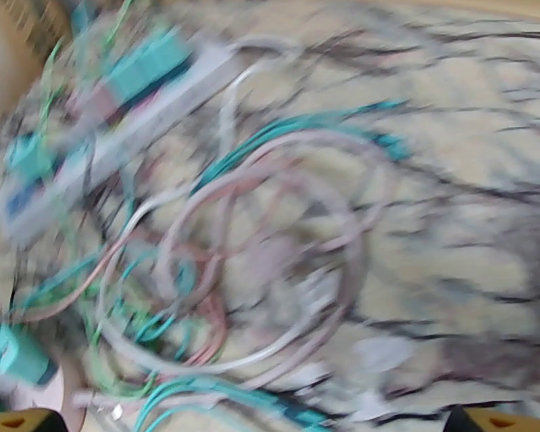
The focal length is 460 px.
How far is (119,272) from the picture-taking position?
1.198 feet

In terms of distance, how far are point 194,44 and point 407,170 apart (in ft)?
0.884

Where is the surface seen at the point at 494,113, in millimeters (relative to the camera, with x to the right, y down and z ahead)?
(190, -84, 342)

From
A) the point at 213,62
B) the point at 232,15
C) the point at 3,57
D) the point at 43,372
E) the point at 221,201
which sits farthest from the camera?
the point at 3,57

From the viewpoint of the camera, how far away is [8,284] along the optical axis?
39.7 cm

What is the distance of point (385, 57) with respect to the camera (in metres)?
0.415

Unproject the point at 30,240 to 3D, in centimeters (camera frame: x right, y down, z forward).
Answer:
(-24.2, 2.8, 41.5)

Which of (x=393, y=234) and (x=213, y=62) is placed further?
(x=213, y=62)

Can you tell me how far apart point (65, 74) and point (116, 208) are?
313mm

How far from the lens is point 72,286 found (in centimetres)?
37.2

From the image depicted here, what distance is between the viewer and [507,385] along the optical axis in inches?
9.20

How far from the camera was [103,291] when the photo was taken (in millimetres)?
359

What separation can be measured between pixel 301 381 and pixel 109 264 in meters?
0.196

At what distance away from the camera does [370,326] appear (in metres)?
0.283

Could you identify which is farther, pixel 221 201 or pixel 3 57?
pixel 3 57

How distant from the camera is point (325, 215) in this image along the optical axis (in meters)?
0.339

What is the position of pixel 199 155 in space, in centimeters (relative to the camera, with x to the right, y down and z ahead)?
(-6.4, -5.5, 41.1)

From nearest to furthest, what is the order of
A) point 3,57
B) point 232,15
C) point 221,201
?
point 221,201, point 232,15, point 3,57

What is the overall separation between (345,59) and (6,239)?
40.6 centimetres

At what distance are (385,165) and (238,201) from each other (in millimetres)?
121

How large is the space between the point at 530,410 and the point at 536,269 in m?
0.096

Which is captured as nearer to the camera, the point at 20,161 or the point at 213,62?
the point at 20,161

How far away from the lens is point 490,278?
274 mm
